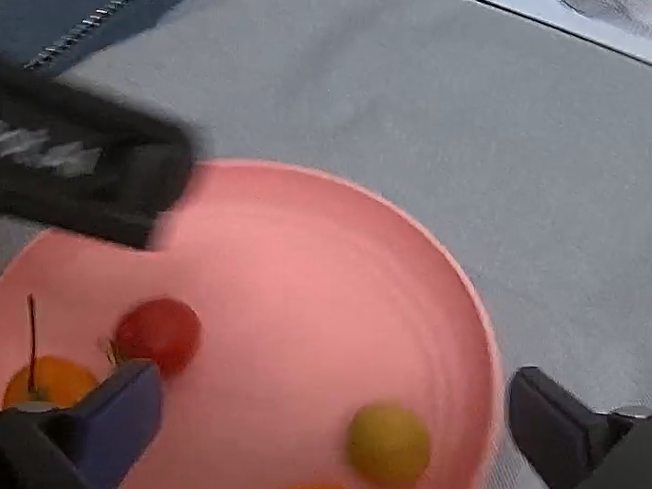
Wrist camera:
Would pushing the pale fruit at x=386, y=433 to the left, as seen from the camera, move it toward the red tomato at x=160, y=329? yes
Is the grey cloth at x=539, y=150 closer to the image's left edge than to its right edge? no
Which way should the grey cloth at x=539, y=150 slide to get farther from the centre of the photo, left or right? right
Would the red tomato at x=160, y=329 appear on the left or right if this photo were shown unmirrored? left
